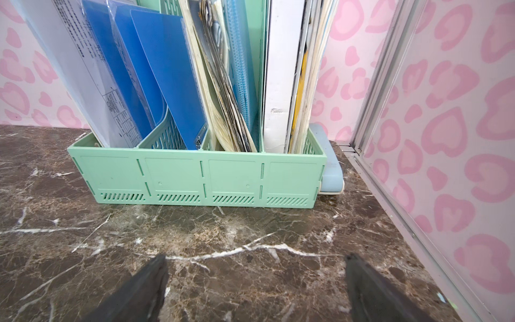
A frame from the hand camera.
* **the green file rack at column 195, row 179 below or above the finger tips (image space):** above
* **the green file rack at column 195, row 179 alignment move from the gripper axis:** left 85 mm / down 44 mm
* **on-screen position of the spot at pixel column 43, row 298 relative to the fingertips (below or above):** below
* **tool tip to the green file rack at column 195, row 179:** 178 mm
